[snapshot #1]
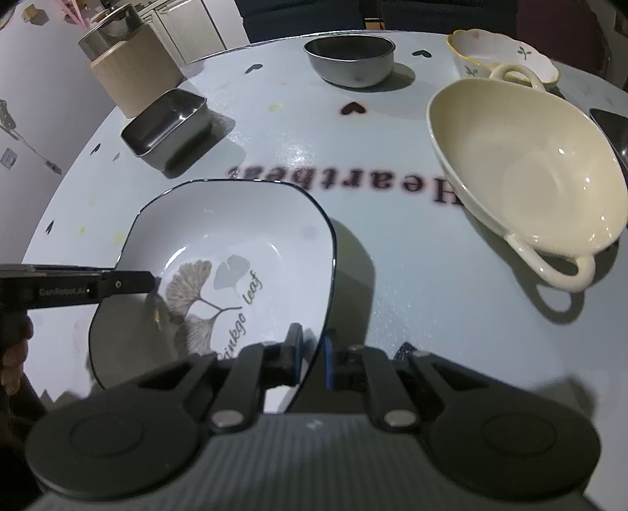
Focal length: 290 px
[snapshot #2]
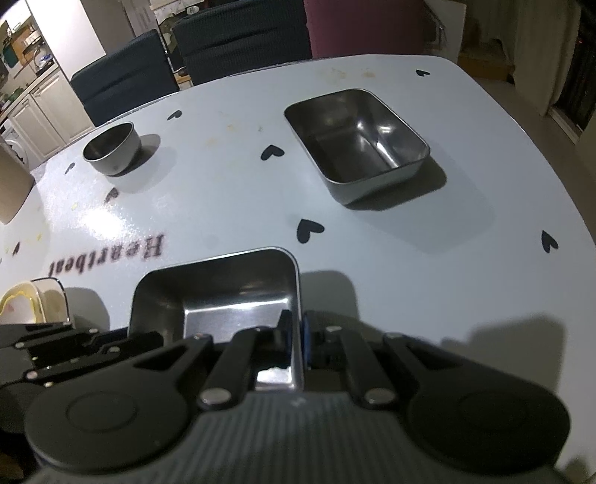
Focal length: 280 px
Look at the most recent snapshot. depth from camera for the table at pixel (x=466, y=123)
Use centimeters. 30.2
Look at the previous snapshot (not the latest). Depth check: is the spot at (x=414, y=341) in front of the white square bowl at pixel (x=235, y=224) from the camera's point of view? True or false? True
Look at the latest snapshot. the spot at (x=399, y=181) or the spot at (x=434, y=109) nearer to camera spot at (x=399, y=181)
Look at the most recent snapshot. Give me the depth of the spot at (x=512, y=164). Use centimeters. 26.3
